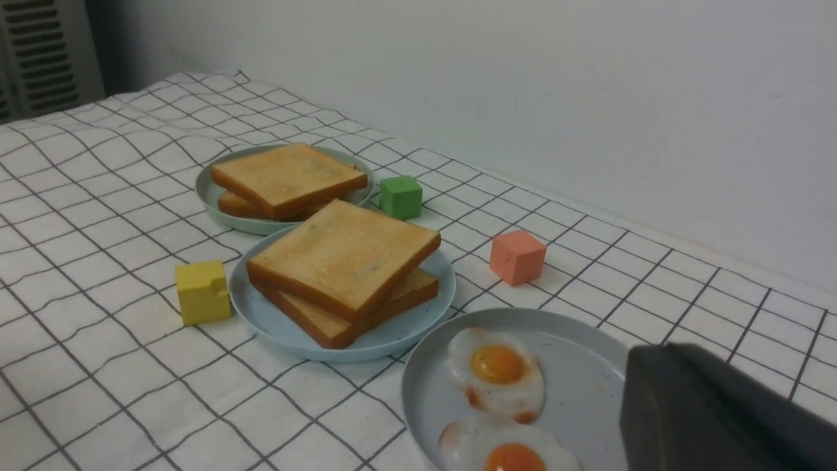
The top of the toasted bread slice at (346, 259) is 5.2 cm above the table.
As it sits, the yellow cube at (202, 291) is 3.4 cm tall.
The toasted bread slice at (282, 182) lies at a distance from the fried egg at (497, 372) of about 30.2 cm.
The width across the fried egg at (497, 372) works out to 7.3 cm.
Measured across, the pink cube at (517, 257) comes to 4.8 cm.
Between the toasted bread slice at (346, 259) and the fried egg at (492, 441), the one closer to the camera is the fried egg.
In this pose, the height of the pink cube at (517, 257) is 3.3 cm.
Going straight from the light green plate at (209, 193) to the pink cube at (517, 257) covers 33.4 cm.
